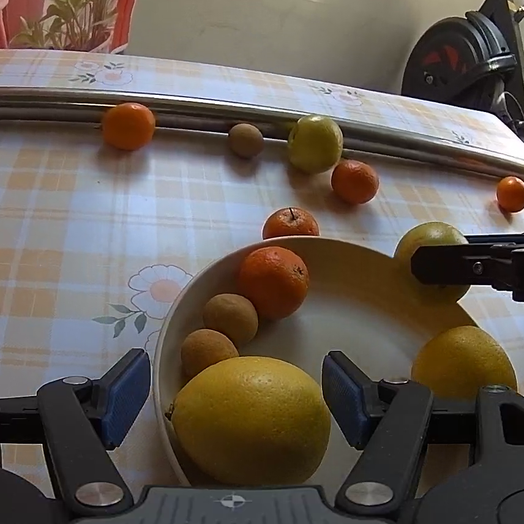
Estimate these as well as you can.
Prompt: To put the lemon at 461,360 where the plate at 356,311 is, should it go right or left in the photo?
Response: Left.

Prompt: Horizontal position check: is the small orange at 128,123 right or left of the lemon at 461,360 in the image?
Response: Left.

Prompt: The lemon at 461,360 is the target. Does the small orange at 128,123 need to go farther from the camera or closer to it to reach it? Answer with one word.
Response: Closer.

